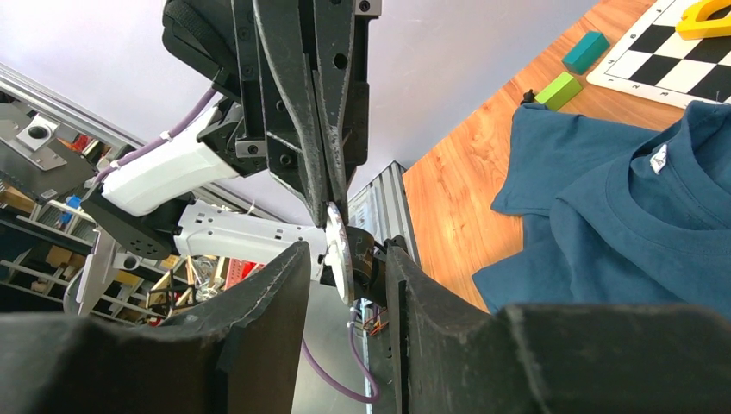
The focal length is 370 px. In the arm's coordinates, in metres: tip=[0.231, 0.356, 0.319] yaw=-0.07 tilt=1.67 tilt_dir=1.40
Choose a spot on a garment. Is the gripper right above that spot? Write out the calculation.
Garment: pixel (635, 247)
Where the gripper would land: (347, 249)
Gap right in the image ≈ 0.073 m
Gap up in the image ≈ 0.097 m
Image right, in the arm's axes = (cos(yaw), sin(yaw)) = (cos(-0.07), sin(-0.07)) = (0.998, -0.070)
Image up, in the arm's axes = (-sin(yaw), cos(yaw)) = (0.070, 0.998)
Move = gap right * image right + gap up * image up = 0.073 * (0.998, -0.070) + 0.097 * (0.070, 0.998) = (0.080, 0.092) m
New position = tip + move = (0.231, 0.356) + (0.080, 0.092) = (0.311, 0.448) m
Distance to move = sqrt(0.080^2 + 0.092^2) = 0.122 m
Lined up (within 0.02 m)? 0.122 >= 0.02, so no
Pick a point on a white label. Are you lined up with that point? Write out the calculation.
White label: pixel (659, 159)
Where the gripper would land: (347, 249)
Gap right in the image ≈ 0.125 m
Gap up in the image ≈ 0.150 m
Image right, in the arm's axes = (cos(yaw), sin(yaw)) = (cos(-0.07), sin(-0.07)) = (0.998, -0.070)
Image up, in the arm's axes = (-sin(yaw), cos(yaw)) = (0.070, 0.998)
Move = gap right * image right + gap up * image up = 0.125 * (0.998, -0.070) + 0.150 * (0.070, 0.998) = (0.135, 0.141) m
New position = tip + move = (0.231, 0.356) + (0.135, 0.141) = (0.366, 0.497) m
Distance to move = sqrt(0.135^2 + 0.141^2) = 0.195 m
Lined up (within 0.02 m)? 0.195 >= 0.02, so no
